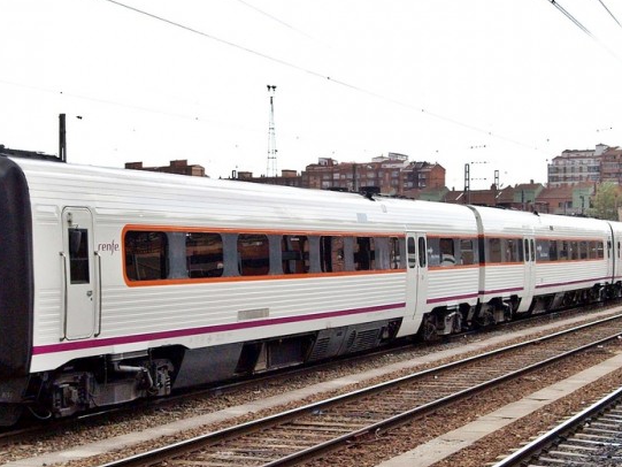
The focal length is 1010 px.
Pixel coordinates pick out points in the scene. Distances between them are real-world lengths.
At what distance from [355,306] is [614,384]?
484 cm

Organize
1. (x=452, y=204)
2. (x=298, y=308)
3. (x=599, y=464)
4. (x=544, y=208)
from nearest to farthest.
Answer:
(x=599, y=464), (x=298, y=308), (x=452, y=204), (x=544, y=208)

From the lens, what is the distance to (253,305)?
15.6m

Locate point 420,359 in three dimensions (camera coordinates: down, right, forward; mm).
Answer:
(2550, 2210, 20470)

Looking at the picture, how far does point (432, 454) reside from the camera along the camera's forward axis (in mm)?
11144

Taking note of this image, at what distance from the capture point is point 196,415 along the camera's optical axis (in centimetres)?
1349

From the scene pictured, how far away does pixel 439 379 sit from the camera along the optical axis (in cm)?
1728

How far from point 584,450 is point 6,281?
22.3 feet

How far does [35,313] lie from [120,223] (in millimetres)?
1894

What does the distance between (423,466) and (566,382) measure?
23.8ft

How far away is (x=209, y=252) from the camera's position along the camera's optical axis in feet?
47.4

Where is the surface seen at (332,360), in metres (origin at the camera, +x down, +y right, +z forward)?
(2.49, 0.43, 19.80)

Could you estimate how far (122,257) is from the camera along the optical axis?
41.6 ft

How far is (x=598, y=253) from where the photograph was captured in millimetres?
37901

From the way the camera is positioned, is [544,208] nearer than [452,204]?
No

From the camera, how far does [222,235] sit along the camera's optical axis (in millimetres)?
14788

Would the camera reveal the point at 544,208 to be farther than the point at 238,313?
Yes

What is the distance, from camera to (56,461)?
10.6 meters

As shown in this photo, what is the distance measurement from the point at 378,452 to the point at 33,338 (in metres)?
4.05

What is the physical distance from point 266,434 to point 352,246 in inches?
282

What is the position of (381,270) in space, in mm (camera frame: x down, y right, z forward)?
(737, 1378, 19924)

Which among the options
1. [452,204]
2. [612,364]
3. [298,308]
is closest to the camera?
[298,308]

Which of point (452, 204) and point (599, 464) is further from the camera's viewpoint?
point (452, 204)
